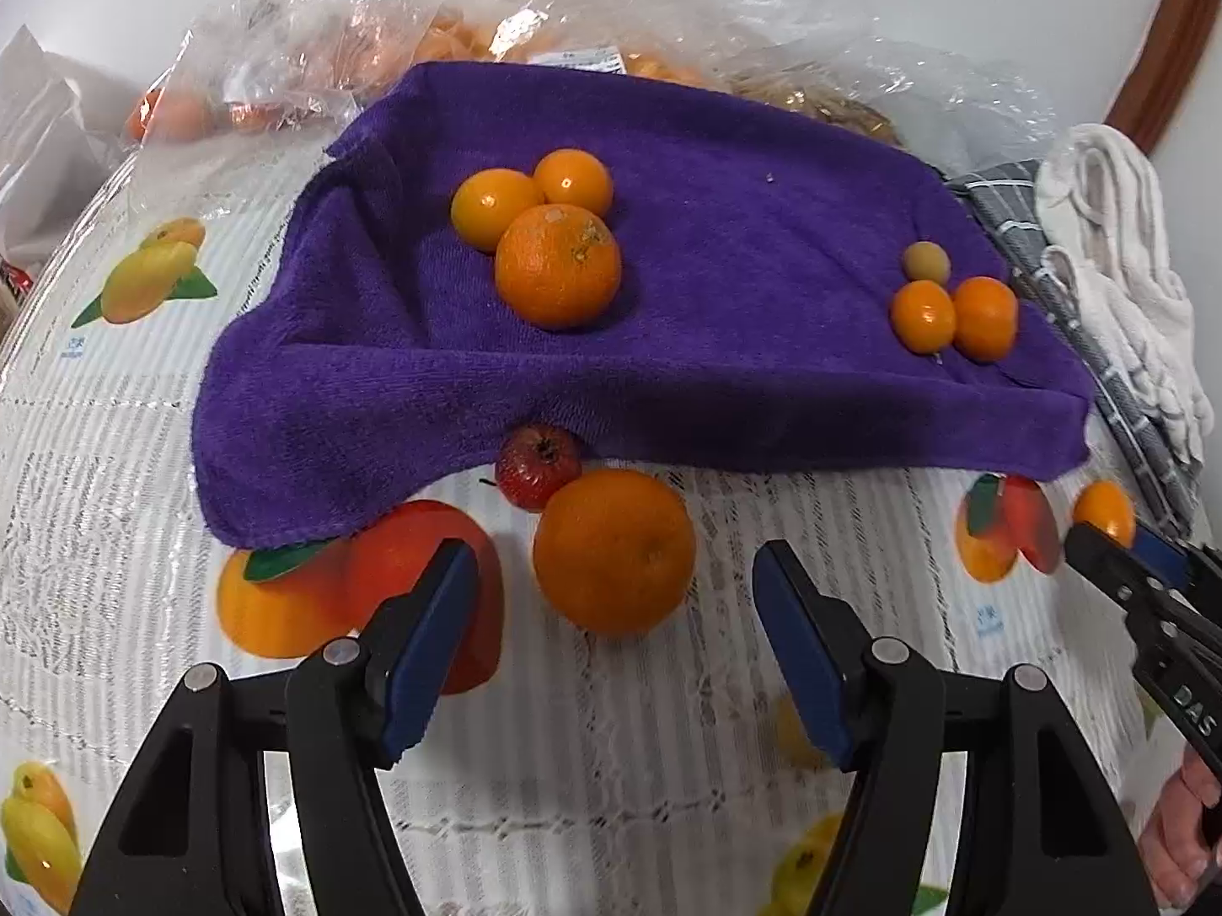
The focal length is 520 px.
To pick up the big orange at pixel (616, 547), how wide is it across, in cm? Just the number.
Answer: 3.6
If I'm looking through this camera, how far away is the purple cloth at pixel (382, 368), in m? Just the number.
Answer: 0.111
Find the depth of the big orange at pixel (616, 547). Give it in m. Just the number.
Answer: 0.106
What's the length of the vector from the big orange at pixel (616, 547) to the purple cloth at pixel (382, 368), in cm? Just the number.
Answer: 6.7
